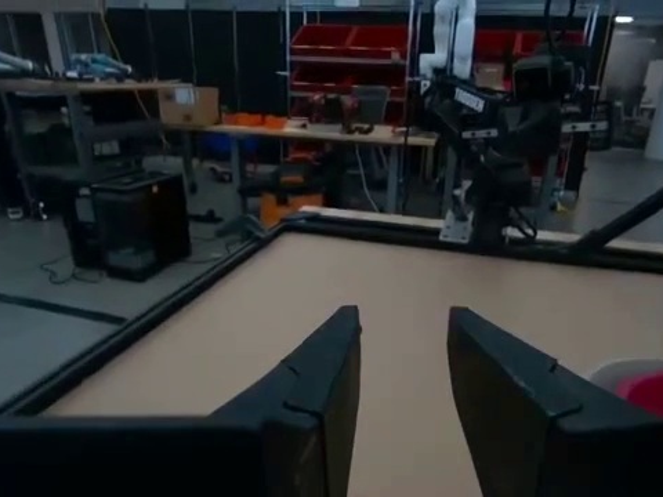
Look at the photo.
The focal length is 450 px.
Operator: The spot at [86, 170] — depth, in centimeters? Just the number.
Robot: 293.8
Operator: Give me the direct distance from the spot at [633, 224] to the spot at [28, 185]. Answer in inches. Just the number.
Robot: 156.0
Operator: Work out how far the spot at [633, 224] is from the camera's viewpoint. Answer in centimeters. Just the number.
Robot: 64.1
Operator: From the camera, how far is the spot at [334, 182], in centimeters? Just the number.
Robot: 282.1
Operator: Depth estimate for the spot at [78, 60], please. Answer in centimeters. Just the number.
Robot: 354.7
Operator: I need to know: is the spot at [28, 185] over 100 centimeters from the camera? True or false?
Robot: true
